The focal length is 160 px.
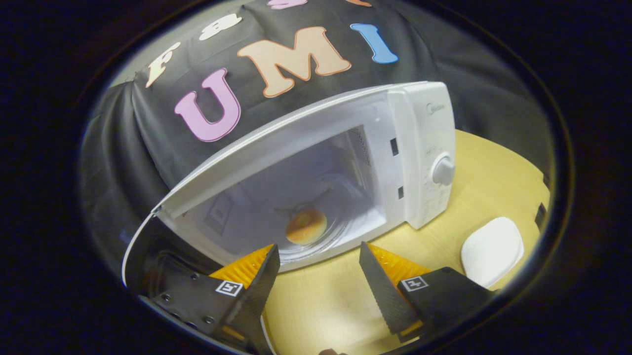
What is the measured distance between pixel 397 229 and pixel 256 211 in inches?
12.82

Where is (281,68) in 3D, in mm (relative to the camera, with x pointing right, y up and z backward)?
(-128, 469, -422)

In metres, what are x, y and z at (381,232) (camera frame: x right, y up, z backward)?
(0.112, -0.100, -0.243)

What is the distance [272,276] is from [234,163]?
12.4cm

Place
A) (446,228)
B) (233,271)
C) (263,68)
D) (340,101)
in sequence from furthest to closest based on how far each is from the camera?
(263,68)
(446,228)
(340,101)
(233,271)

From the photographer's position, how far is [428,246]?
194 mm

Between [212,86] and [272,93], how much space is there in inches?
10.79

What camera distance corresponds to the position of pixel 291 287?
0.23m

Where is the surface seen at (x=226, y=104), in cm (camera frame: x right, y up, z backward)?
(-35.1, 34.0, -47.4)

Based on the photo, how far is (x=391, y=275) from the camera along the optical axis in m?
0.08

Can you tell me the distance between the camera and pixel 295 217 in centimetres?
32.1

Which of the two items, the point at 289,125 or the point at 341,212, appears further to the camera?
the point at 341,212

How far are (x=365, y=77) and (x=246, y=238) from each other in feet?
2.42

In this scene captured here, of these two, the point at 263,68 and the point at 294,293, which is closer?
the point at 294,293

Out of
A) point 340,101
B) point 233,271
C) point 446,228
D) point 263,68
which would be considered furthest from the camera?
point 263,68

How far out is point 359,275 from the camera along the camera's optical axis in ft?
0.69

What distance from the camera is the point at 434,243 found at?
7.57 inches

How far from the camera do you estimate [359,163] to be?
0.24m

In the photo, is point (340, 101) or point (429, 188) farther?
point (429, 188)

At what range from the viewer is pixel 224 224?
0.916 feet

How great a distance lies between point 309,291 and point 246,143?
275 mm

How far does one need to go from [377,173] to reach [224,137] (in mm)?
618

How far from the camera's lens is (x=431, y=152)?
0.472 feet
